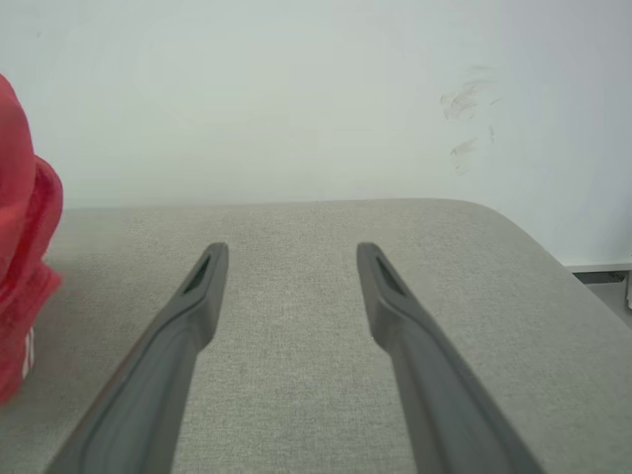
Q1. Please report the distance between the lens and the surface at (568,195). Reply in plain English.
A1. Depth: 72.3 cm.

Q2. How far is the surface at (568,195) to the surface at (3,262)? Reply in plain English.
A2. They're about 91.3 cm apart.

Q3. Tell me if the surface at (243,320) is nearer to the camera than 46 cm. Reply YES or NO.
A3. YES

